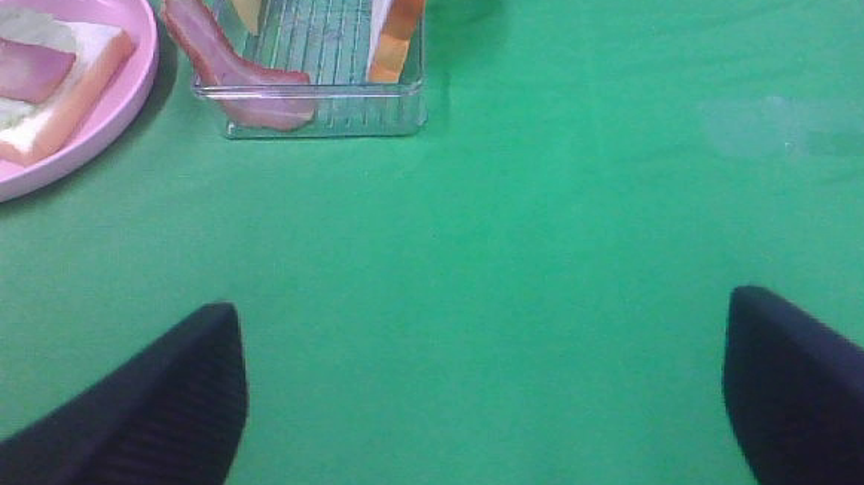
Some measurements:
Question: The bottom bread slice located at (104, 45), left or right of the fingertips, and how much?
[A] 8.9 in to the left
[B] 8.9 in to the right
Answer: A

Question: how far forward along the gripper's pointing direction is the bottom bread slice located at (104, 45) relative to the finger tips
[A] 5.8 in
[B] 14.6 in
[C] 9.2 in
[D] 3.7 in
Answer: B

